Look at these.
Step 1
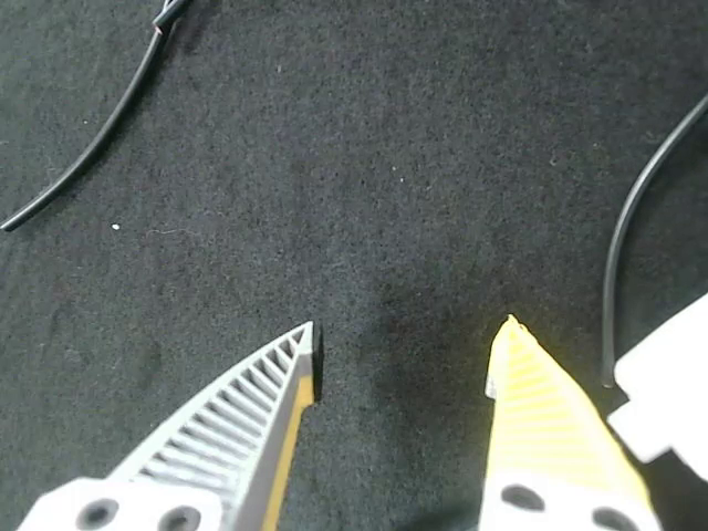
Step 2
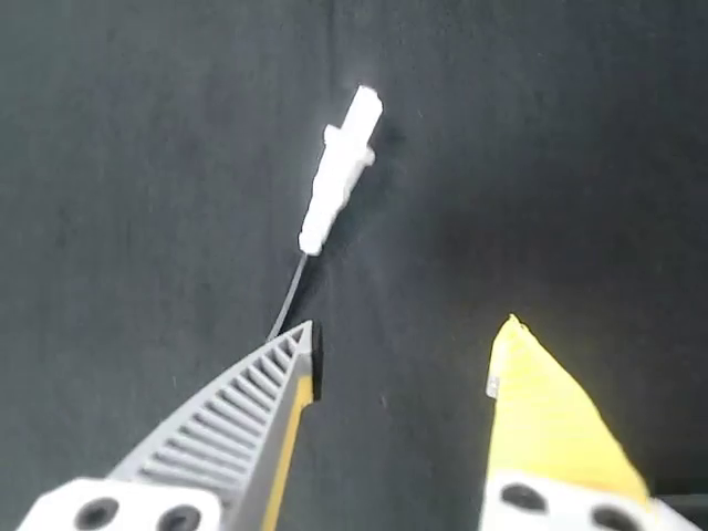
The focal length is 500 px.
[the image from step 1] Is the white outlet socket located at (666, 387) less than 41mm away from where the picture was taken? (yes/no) No
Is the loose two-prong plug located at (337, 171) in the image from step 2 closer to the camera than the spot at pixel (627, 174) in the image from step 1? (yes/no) No
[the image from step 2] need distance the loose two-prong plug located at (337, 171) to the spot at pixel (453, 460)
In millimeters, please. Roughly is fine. 106mm
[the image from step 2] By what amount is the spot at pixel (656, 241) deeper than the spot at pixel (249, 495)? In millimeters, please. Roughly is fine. 80mm
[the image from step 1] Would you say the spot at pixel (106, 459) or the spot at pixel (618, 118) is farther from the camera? The spot at pixel (106, 459)
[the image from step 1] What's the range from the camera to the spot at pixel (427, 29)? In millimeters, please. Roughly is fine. 146mm
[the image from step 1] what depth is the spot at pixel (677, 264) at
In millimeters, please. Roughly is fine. 121mm
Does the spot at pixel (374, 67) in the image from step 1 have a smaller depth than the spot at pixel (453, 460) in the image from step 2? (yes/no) Yes
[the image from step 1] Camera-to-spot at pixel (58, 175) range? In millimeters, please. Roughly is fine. 184mm
